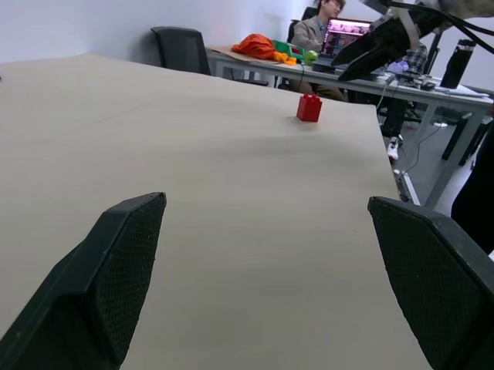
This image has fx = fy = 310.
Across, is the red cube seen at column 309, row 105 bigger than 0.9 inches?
yes
